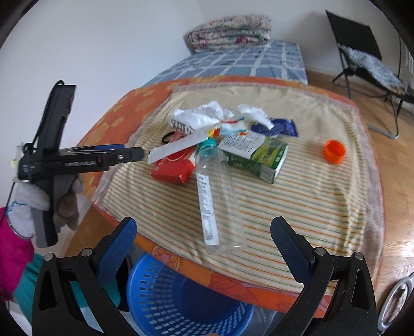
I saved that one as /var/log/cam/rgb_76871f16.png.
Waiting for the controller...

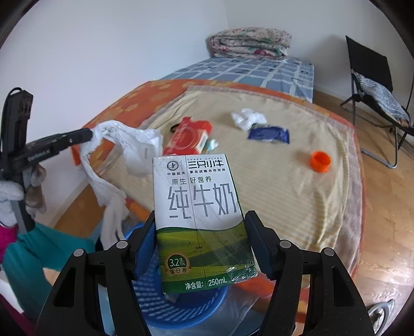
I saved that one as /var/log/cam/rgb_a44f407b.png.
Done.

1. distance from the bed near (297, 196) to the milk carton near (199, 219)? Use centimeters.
Roughly 23.2 centimetres
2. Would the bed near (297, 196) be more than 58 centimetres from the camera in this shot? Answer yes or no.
No
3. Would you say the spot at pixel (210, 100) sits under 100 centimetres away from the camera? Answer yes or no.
Yes
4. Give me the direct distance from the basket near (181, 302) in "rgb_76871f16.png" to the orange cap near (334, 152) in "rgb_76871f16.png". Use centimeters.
Roughly 56.5 centimetres
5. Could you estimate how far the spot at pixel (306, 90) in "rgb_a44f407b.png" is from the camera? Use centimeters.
Roughly 58.4 centimetres
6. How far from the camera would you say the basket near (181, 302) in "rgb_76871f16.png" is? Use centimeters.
Roughly 36.7 centimetres
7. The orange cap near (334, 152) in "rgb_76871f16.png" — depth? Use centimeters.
Roughly 22.7 centimetres
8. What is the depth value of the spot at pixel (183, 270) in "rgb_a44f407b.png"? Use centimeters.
Roughly 8.3 centimetres
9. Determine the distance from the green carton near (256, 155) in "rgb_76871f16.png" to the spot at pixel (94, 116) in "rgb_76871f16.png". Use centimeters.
Roughly 90.7 centimetres
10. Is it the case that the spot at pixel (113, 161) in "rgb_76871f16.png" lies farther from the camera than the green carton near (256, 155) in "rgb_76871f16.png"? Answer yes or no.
No
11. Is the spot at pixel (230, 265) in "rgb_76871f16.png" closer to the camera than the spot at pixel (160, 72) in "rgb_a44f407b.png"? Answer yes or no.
Yes
